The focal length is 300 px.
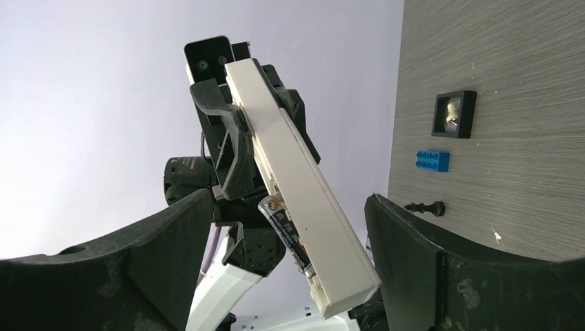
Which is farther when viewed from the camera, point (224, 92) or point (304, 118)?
point (224, 92)

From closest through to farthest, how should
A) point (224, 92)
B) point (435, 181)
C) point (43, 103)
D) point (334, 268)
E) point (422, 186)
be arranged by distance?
1. point (334, 268)
2. point (224, 92)
3. point (435, 181)
4. point (422, 186)
5. point (43, 103)

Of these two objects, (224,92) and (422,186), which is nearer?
(224,92)

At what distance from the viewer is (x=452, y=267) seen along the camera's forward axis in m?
0.069

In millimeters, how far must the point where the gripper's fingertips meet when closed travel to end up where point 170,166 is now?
202

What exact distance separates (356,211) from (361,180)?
0.265 feet

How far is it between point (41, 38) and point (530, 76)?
0.905 meters

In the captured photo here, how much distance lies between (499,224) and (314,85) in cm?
50.2

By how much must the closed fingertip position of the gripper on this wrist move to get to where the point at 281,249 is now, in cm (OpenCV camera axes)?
(-1.2, 7.6, 18.4)

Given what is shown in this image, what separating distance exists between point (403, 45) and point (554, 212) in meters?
0.468

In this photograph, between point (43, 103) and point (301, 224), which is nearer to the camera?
point (301, 224)

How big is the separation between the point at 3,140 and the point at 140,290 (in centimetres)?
83.4

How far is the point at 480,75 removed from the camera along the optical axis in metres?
0.421

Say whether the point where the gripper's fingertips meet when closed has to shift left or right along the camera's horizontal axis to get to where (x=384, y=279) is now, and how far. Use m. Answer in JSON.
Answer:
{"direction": "right", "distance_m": 0.039}

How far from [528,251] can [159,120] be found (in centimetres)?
71.3

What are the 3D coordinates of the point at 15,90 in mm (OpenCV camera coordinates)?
(-614, -167, 651)

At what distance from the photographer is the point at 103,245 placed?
0.082m

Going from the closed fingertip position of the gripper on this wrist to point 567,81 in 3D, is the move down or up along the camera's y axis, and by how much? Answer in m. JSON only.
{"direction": "up", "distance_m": 0.103}

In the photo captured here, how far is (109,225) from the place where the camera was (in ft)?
2.270

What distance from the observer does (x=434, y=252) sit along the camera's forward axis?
7.8 centimetres

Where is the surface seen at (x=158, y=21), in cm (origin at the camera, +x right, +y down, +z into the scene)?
(-31.3, -33.4, 68.2)

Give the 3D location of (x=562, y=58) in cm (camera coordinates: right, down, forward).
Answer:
(27.9, -11.2, 30.8)

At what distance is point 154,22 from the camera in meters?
0.681

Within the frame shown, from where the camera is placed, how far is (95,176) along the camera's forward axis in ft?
2.237

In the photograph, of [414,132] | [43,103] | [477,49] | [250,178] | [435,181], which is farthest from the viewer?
[43,103]

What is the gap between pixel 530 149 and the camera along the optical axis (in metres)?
0.337

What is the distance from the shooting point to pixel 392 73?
76.0 cm
